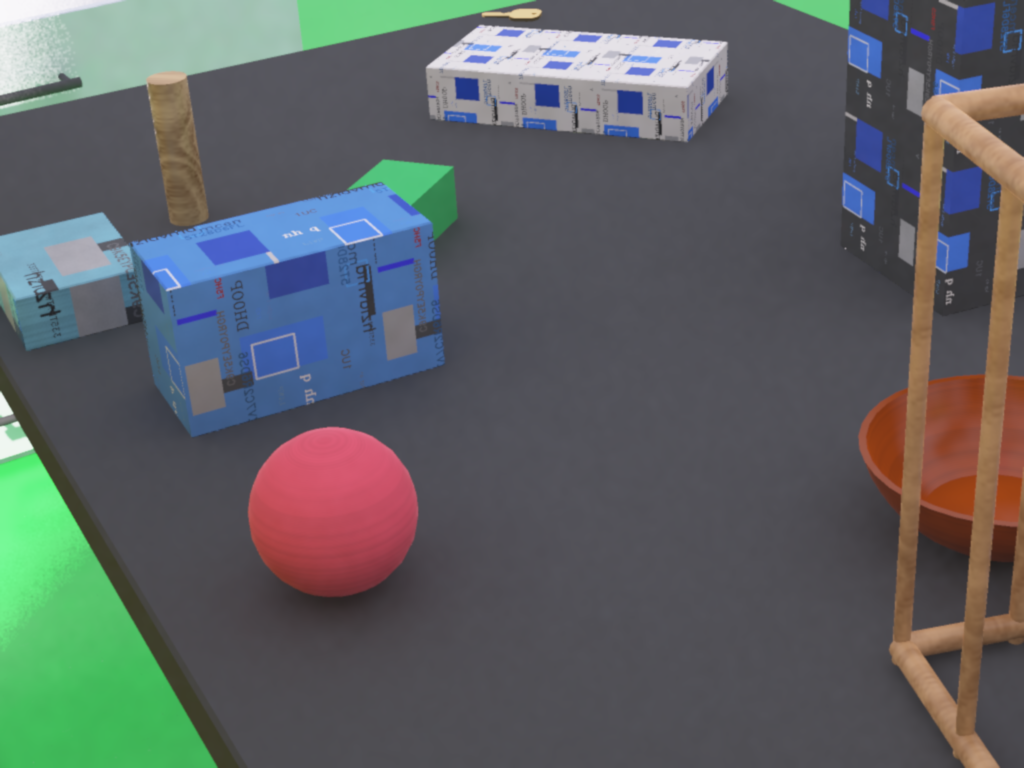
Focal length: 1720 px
The spot at pixel 594,41 and the box @ 67,281: distance? No need to be exact. Reply in plain English. Answer: My estimate is 434 mm.
The ball @ 333,512 and the cylinder @ 177,147: which one is nearer to the camera? Reply in plain English. Answer: The ball sits closer.
Please compute the straight-line distance between the cylinder @ 177,147 and the ball @ 333,512. No need to be exact. Reply in plain English. Answer: 419 mm
From the camera's viewpoint, is the box @ 67,281 closer in than the spot at pixel 494,37? True or false? Answer: true
How far away does the spot at pixel 509,19 sit from the point where this was shot? No need to be exact. Reply in plain English. Answer: Depth: 1342 mm.
